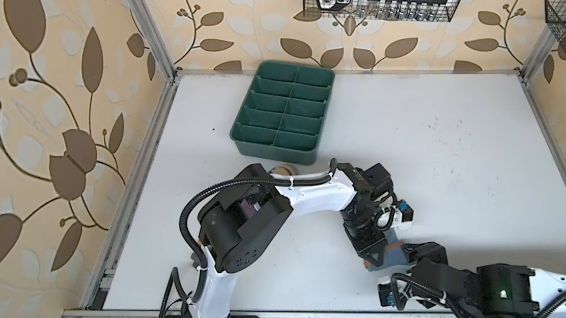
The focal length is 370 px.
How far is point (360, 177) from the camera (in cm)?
69.9
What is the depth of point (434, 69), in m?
1.255
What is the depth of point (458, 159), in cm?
103.5
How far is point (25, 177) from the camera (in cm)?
68.3
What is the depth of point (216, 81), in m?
1.218
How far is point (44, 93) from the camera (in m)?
0.730
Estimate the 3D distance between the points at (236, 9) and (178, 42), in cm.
23.9
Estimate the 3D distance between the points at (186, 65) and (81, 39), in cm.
41.7
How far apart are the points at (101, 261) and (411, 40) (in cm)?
103.0
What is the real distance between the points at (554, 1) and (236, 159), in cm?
87.1
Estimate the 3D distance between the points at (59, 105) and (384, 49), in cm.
86.8
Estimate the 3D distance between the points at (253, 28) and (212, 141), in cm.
35.7
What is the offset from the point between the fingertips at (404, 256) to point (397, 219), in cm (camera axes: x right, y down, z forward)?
-1.2, -7.6, 0.7
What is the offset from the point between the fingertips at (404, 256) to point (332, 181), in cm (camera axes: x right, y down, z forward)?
-15.4, -18.8, -16.1
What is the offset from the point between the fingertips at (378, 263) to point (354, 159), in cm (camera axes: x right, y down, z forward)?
-3.6, -20.1, 23.5
